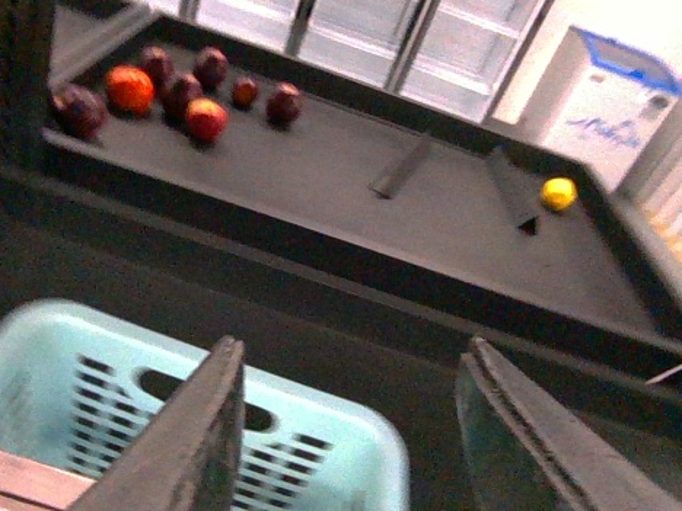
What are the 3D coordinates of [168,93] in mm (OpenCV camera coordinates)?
(-337, -315, 1101)

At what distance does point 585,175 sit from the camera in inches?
59.18

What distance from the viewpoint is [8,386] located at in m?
0.369

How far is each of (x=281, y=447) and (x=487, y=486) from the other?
0.383m

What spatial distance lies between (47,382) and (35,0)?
16.99 inches

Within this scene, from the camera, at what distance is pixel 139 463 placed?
6.7 cm

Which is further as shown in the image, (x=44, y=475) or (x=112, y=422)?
(x=112, y=422)

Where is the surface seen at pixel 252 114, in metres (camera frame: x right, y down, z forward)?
(-0.198, -0.316, 1.279)

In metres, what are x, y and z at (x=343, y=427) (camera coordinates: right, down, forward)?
(0.001, 0.123, 0.424)

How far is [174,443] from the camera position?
2.76 inches

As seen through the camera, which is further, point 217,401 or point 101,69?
point 101,69

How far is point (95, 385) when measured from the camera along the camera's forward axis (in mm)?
424

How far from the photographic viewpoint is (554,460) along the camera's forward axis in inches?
2.82

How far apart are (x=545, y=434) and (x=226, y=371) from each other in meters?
0.044

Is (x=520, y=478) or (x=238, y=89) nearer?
(x=520, y=478)

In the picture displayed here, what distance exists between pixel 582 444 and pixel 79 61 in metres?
1.133

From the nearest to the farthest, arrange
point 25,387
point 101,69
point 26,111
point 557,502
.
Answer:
point 557,502 → point 25,387 → point 26,111 → point 101,69

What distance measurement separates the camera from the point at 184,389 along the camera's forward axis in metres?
0.080

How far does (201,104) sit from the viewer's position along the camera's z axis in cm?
106.9

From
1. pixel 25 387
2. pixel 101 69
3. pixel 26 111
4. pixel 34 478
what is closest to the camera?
pixel 34 478

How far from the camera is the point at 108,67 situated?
1.120 metres

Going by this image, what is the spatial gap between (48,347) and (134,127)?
744 mm

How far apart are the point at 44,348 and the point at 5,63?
0.413 meters
